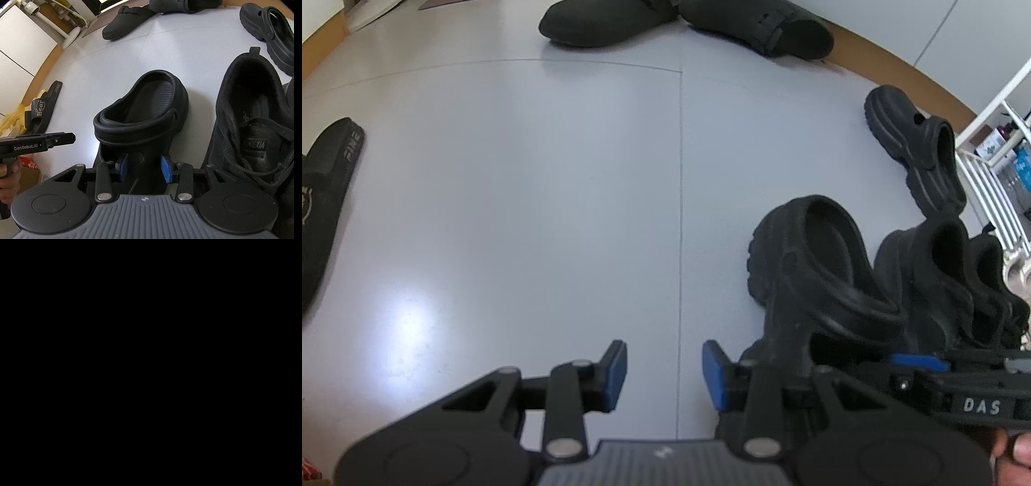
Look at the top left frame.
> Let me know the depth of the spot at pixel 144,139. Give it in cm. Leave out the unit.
12.8
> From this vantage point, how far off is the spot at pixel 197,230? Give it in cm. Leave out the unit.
3.6
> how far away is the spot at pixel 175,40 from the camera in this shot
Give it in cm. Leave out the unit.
32.4
